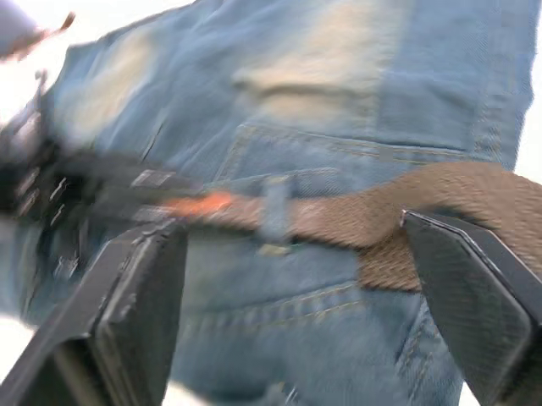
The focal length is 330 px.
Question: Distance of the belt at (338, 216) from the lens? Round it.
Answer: Close to 6 in.

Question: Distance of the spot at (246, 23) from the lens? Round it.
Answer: Close to 12 in.

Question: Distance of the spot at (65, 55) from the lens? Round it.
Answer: Close to 20 in.

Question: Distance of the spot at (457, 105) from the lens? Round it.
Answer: Close to 6 in.

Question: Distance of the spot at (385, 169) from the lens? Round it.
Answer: Close to 6 in.

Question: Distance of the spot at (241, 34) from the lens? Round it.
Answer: Close to 12 in.

